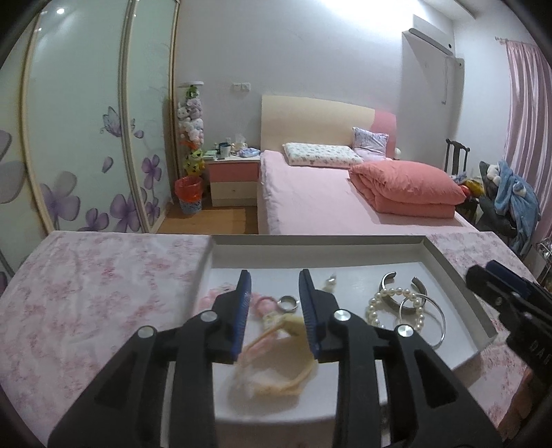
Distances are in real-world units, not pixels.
Q: Now find how far pixel 348,283 is from pixel 240,87. A rough figure will do. Don't use digits.
A: Two hundred centimetres
Q: How far does the camera sit from pixel 348,283? A rough figure will do. Don't use digits.
A: Twenty-four centimetres
Q: dist pixel 363,349 to pixel 377,131? A rough figure will do. Don't use digits.
A: Two hundred thirty-three centimetres
Q: Determine whether pixel 329,256 or pixel 321,123 is closer to the camera.
A: Pixel 329,256
Q: Please report the distance between the lens and pixel 377,131. A rough figure will do. Don't use digits.
A: One hundred eighty-eight centimetres
Q: Estimate depth: pixel 363,349. A rough figure will do. Don't use digits.
A: Six centimetres
